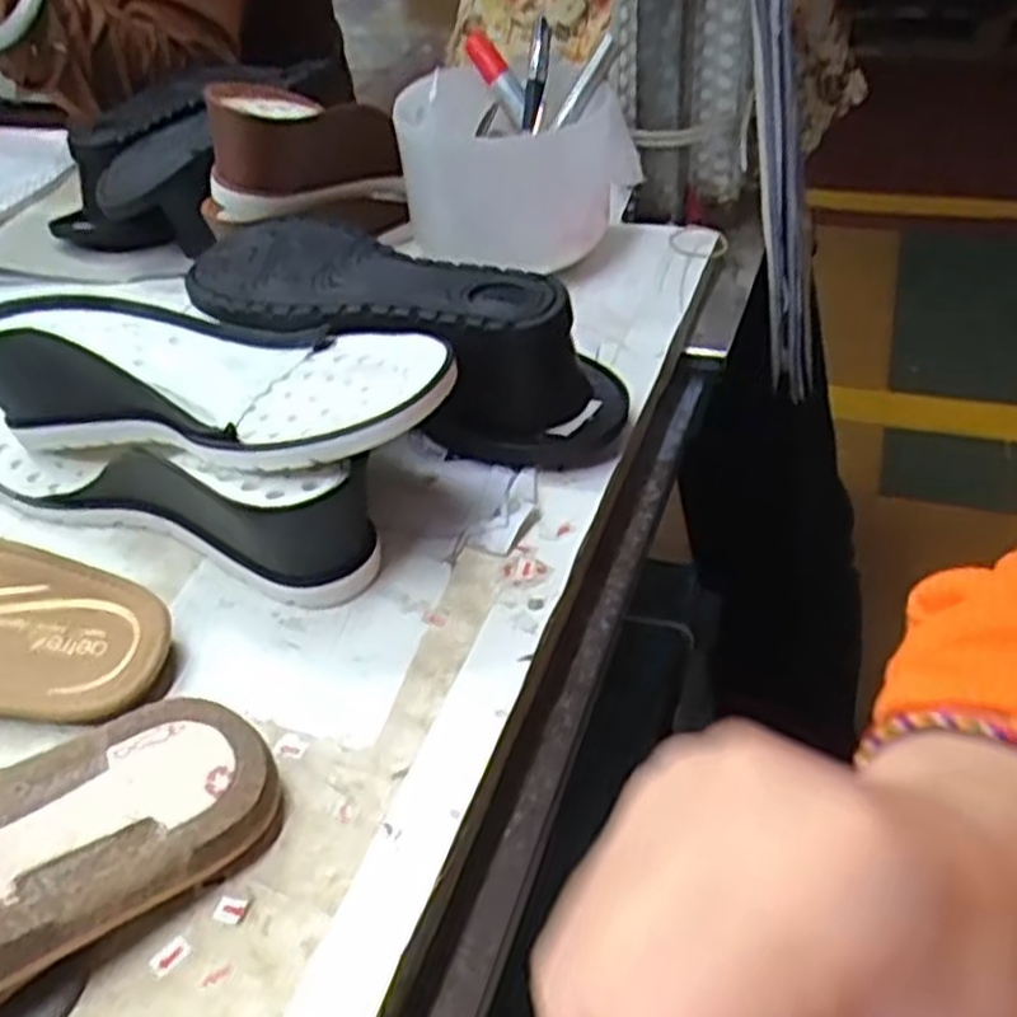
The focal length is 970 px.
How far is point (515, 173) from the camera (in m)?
0.525
